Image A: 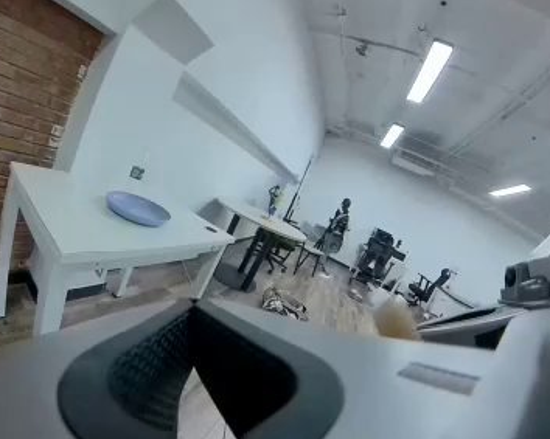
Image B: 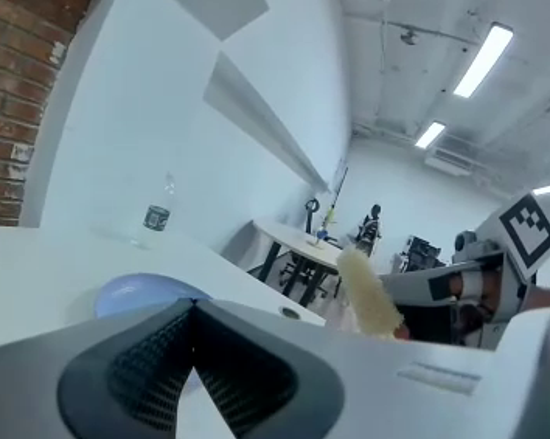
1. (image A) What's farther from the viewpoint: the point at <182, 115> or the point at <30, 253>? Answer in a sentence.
The point at <182, 115> is further away.
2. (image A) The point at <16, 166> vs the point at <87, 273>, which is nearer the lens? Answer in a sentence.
The nearer one is the point at <16, 166>.
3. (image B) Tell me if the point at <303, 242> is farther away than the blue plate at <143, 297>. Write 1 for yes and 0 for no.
1
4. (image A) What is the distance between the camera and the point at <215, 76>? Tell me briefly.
Depth: 1.33 m.
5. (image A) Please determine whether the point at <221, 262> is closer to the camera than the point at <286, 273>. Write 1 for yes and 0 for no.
1
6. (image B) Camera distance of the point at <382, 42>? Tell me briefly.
Roughly 2.29 m.
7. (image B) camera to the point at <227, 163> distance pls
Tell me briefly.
Maybe 1.37 m.
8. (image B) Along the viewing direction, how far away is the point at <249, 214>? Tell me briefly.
Maybe 2.00 m.
